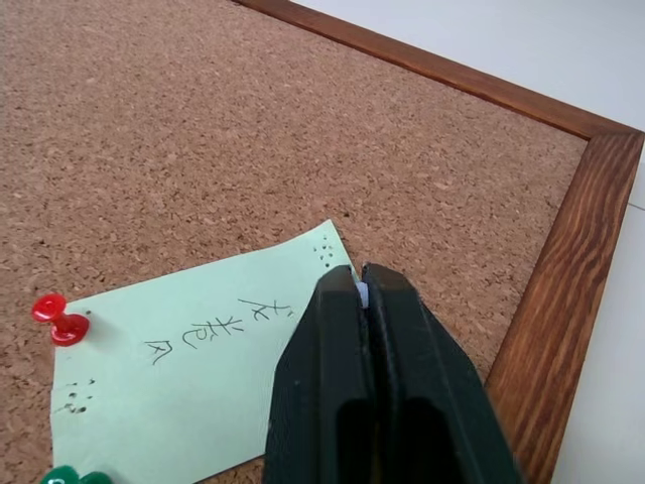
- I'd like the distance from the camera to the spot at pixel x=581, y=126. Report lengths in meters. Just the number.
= 0.161
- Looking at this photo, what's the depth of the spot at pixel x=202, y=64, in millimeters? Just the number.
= 173
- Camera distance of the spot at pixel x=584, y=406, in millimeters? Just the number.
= 105
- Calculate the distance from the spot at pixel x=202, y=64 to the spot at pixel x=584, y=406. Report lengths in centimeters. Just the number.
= 18.6
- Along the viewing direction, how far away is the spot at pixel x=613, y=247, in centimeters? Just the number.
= 12.0
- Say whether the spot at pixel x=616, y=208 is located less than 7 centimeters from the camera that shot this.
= Nope.
